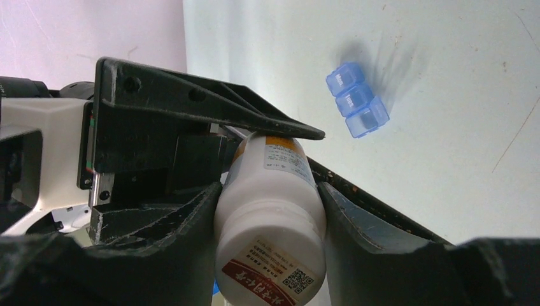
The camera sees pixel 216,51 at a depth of 581 millimetres.
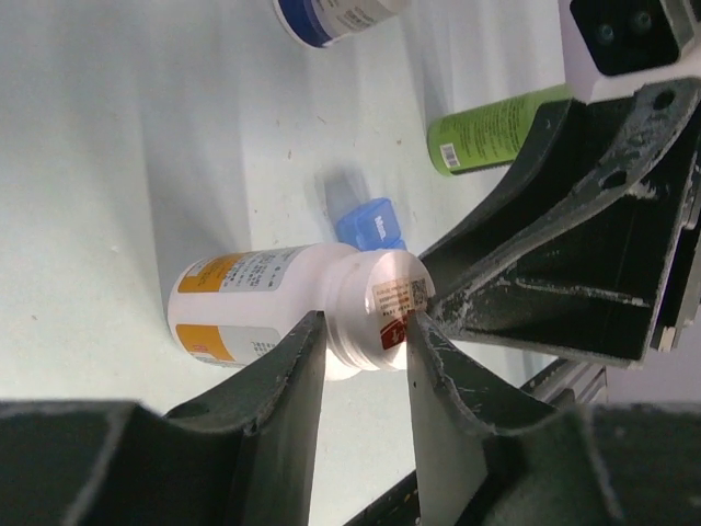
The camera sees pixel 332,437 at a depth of 276 millimetres.
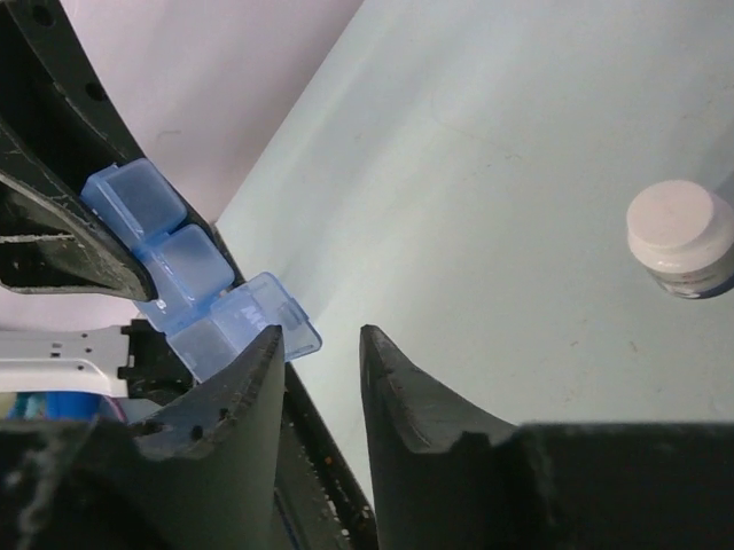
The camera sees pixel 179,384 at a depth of 489 millimetres.
